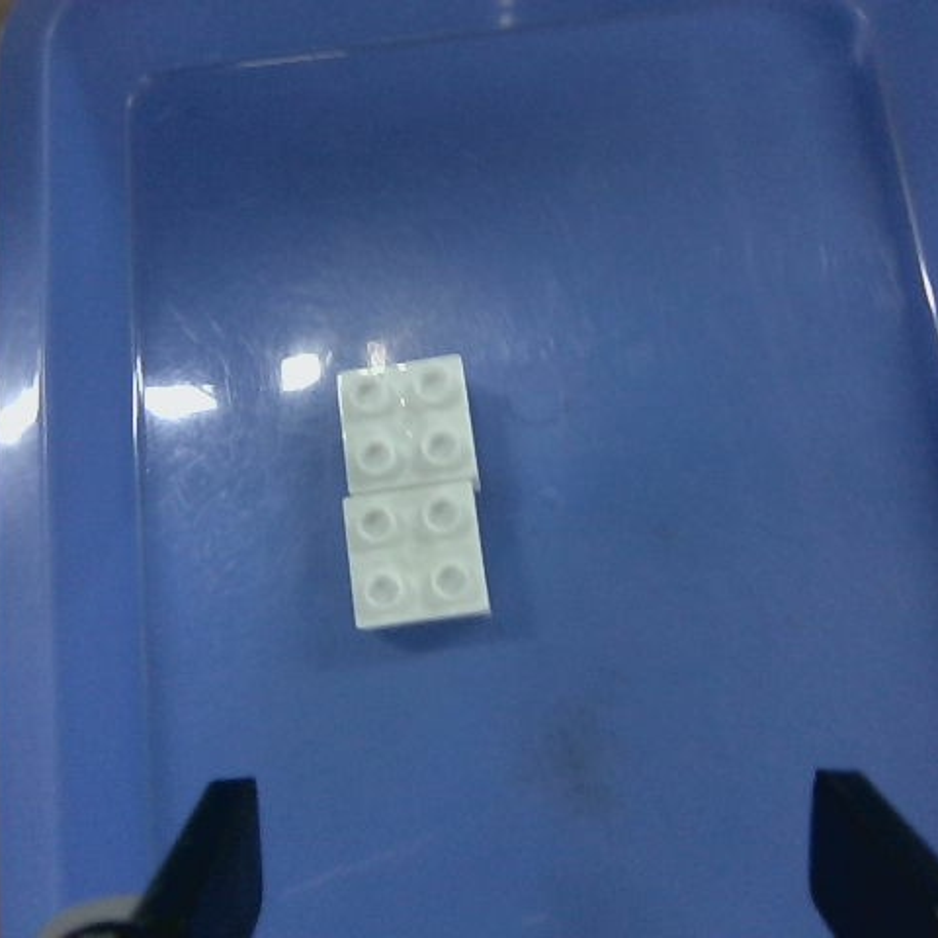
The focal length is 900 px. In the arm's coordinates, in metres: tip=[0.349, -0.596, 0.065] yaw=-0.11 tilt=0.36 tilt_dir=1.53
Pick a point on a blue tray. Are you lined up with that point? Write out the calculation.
Blue tray: at (743, 258)
Spot straight below the gripper: (522, 776)
Error right in the image ~ 0.065 m
Error up in the image ~ 0.134 m
Image right, in the arm's axes = (cos(yaw), sin(yaw)) = (cos(-0.11), sin(-0.11)) = (0.994, -0.110)
Image up, in the arm's axes = (-sin(yaw), cos(yaw)) = (0.110, 0.994)
Move = error right * image right + error up * image up = 0.065 * (0.994, -0.110) + 0.134 * (0.110, 0.994) = (0.079, 0.126) m
New position = tip + move = (0.349, -0.596) + (0.079, 0.126) = (0.428, -0.470) m
Length of the move = sqrt(0.079**2 + 0.126**2) = 0.149 m
Lined up (within 0.02 m)? 0.149 >= 0.02, so no
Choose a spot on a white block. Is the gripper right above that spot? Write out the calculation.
White block: at (413, 538)
Spot straight below the gripper: (522, 776)
Error right in the image ~ -0.025 m
Error up in the image ~ 0.056 m
Image right, in the arm's axes = (cos(yaw), sin(yaw)) = (cos(-0.11), sin(-0.11)) = (0.994, -0.110)
Image up, in the arm's axes = (-sin(yaw), cos(yaw)) = (0.110, 0.994)
Move = error right * image right + error up * image up = -0.025 * (0.994, -0.110) + 0.056 * (0.110, 0.994) = (-0.019, 0.058) m
New position = tip + move = (0.349, -0.596) + (-0.019, 0.058) = (0.330, -0.538) m
Length of the move = sqrt((-0.019)**2 + 0.058**2) = 0.061 m
Lined up (within 0.02 m)? 0.061 >= 0.02, so no
